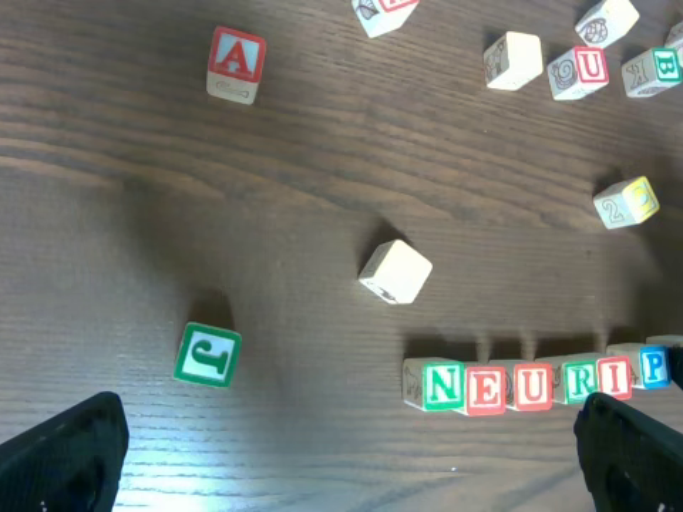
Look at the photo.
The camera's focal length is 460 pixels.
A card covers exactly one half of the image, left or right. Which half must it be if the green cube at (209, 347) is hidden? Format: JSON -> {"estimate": "left"}
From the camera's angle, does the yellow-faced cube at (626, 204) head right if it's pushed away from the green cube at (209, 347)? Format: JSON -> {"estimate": "yes"}
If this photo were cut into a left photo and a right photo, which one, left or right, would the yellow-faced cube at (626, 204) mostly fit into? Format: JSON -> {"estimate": "right"}
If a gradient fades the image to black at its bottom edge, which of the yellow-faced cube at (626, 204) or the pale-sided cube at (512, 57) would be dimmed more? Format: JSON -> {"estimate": "the yellow-faced cube"}
